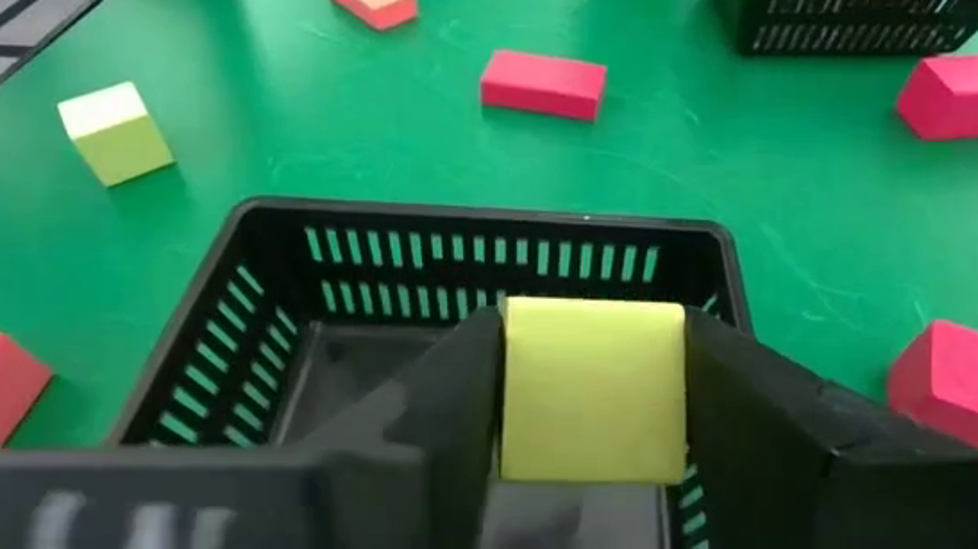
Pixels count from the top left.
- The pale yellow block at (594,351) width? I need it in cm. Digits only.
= 2.9
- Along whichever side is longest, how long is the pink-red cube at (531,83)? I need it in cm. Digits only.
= 6.2
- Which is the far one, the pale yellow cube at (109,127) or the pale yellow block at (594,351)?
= pale yellow cube
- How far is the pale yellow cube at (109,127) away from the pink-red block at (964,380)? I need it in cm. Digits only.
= 32.5
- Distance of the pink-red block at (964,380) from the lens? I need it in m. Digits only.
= 0.166
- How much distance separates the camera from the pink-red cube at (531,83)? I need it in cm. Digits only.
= 29.1
